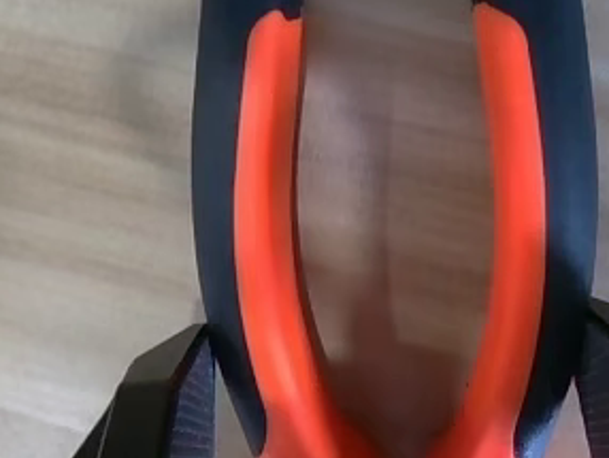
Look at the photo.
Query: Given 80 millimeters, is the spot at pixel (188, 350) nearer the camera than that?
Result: No.
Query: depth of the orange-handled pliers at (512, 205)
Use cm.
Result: The camera is 11.1 centimeters from the orange-handled pliers at (512, 205).
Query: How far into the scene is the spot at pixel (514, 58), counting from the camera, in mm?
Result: It's about 108 millimeters away.
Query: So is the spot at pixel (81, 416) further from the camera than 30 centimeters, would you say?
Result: No.
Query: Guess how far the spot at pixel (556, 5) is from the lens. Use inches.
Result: Looks like 4.2 inches.
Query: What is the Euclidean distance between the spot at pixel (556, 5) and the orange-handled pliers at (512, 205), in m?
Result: approx 0.026 meters
